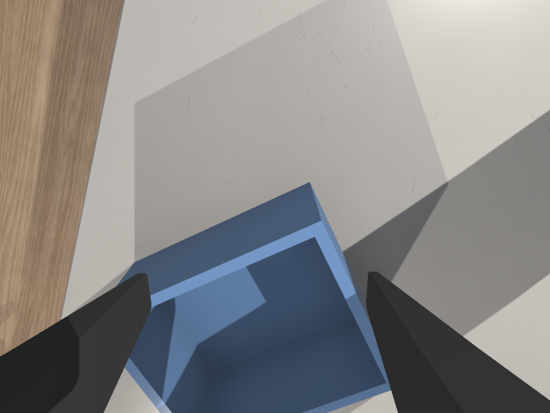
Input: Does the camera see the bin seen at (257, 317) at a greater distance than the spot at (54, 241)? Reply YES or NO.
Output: NO
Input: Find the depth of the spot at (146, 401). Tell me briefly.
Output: Roughly 37.1 centimetres from the viewpoint.
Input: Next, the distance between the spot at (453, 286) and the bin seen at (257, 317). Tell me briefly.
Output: ~17.7 centimetres
